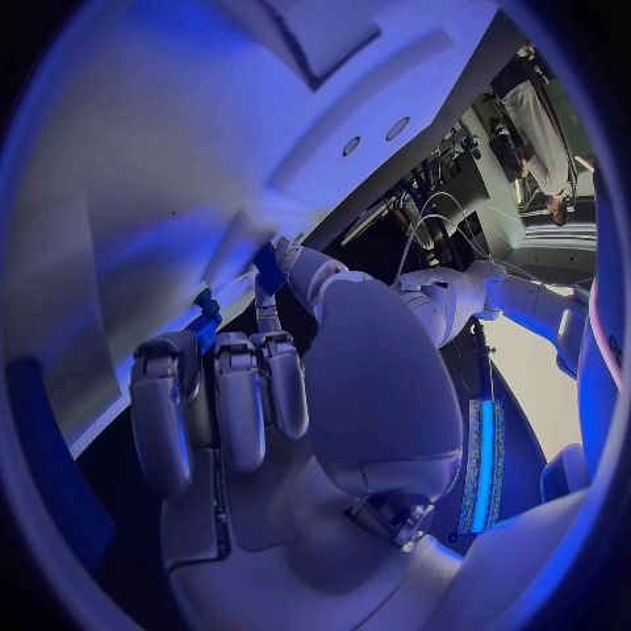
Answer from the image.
How far does the spot at <175, 275> lie from the point of view of this shot?
[A] 0.109 metres
[B] 0.072 metres

[B]

How far away from the viewer does the spot at <278, 222> sit?
[A] 0.202 metres
[B] 0.110 metres
[C] 0.033 metres
[D] 0.060 metres

[B]

what is distance of the spot at <347, 133> to the camera
[A] 0.144 metres
[B] 0.032 metres
[C] 0.068 metres
[D] 0.015 metres

[C]

